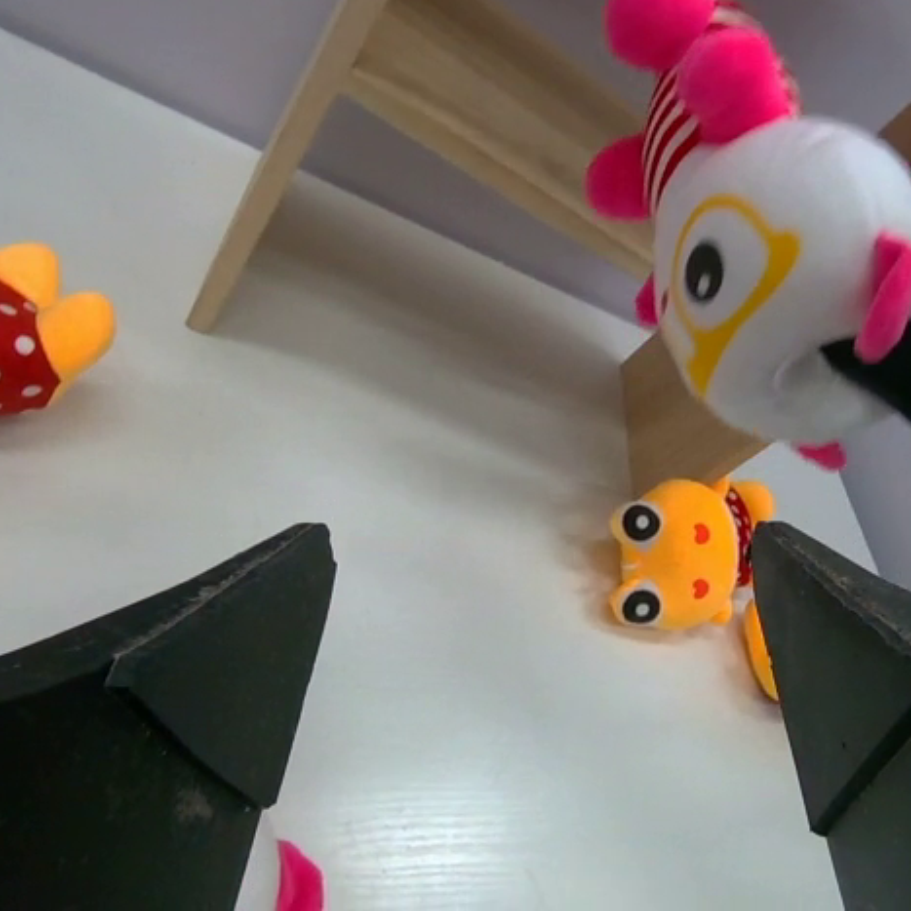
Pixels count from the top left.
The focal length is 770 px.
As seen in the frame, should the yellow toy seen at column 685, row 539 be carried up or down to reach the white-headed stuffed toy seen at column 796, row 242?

Up.

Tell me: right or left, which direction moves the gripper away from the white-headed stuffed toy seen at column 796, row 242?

Left.

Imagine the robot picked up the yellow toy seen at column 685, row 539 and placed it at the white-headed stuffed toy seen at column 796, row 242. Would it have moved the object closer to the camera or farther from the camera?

Closer.

